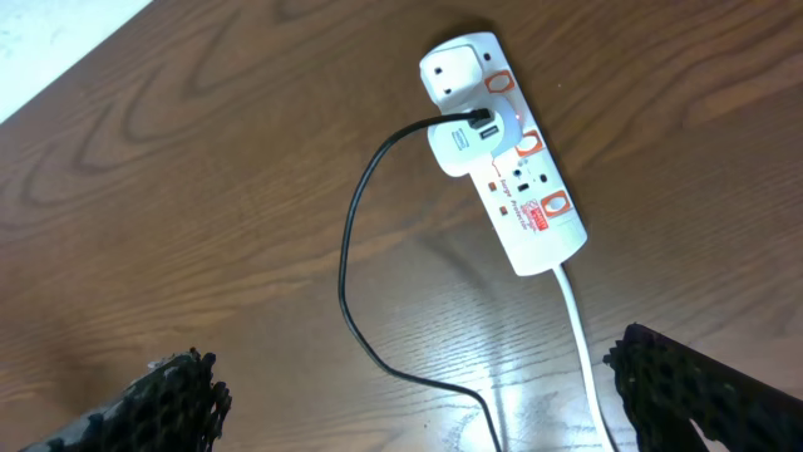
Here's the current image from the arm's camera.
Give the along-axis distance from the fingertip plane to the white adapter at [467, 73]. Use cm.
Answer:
roughly 27.9 cm
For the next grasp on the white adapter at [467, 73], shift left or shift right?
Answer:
right
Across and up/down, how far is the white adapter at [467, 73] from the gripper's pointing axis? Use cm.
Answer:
right by 5.5 cm; up by 4.6 cm
